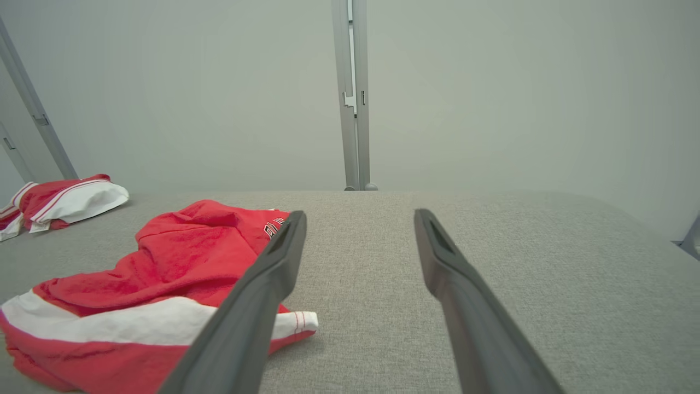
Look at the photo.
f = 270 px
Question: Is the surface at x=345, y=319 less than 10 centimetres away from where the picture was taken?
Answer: No.

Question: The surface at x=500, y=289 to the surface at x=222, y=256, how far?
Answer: 25.6 centimetres.

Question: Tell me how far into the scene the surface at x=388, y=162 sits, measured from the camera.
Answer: 67.1 centimetres.

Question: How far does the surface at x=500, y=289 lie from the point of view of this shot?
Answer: 25.4 centimetres.

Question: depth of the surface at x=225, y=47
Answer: 61.4 centimetres.

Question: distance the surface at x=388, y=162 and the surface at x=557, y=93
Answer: 38.9 centimetres.

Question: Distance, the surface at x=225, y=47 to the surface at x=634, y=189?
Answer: 102.6 centimetres.

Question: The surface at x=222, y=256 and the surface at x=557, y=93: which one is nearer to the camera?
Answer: The surface at x=222, y=256.

